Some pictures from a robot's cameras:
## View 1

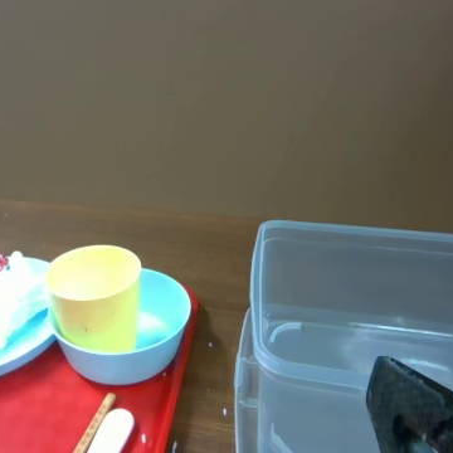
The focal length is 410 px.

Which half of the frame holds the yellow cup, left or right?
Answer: Left
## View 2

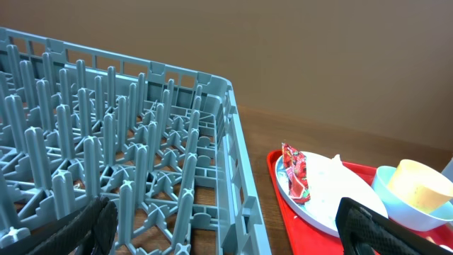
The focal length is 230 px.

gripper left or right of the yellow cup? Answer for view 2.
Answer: Left
